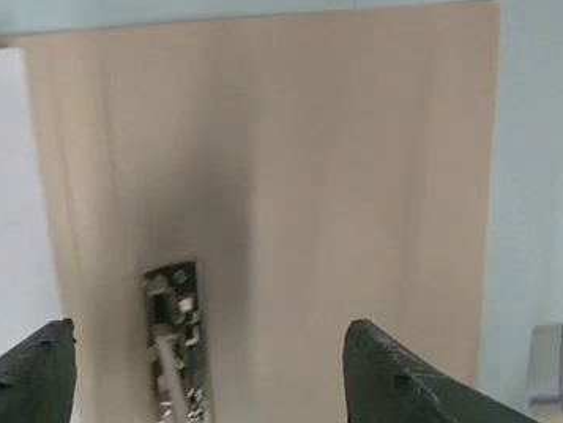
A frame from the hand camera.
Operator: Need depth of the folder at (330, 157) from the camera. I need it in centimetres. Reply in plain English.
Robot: The distance between the lens and the folder at (330, 157) is 33.9 centimetres.
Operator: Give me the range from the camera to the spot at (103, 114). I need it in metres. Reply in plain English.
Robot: The distance from the camera to the spot at (103, 114) is 0.264 metres.
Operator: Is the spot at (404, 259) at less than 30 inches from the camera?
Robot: yes
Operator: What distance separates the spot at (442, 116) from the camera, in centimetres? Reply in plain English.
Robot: Measured from the camera, the spot at (442, 116) is 38.0 centimetres away.
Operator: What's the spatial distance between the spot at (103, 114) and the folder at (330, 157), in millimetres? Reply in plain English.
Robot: As the crow flies, the spot at (103, 114) to the folder at (330, 157) is 123 millimetres.
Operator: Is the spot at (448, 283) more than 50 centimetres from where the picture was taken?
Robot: no
